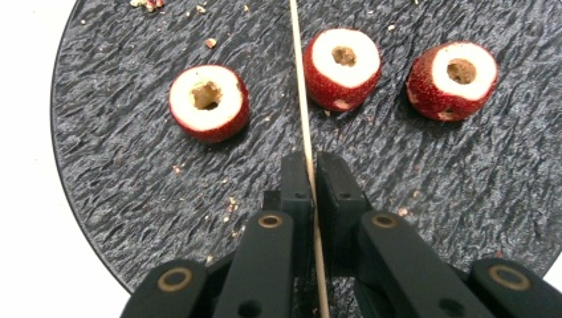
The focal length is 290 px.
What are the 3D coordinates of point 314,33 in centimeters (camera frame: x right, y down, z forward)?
(1.5, -5.7, 13.0)

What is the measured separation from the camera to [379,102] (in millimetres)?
125

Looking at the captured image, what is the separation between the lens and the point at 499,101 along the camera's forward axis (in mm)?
120

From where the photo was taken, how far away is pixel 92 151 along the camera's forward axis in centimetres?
10.7

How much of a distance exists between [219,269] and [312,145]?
2.73 inches

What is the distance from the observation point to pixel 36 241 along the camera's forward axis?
0.394 feet

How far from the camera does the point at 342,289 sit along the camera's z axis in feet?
0.286

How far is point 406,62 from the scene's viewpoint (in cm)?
12.8

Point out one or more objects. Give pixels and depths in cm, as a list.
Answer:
- round black plate [133, 184]: 10.8 cm
- thin wooden skewer [301, 100]: 11.1 cm

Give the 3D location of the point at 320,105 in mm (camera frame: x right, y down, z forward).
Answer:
(16, -22, 119)

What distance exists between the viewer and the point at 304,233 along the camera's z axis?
7.7 cm

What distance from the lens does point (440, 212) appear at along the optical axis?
112 mm

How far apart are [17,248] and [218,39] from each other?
0.122 m

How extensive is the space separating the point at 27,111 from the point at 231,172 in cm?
10.1

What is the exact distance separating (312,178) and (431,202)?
0.056 m
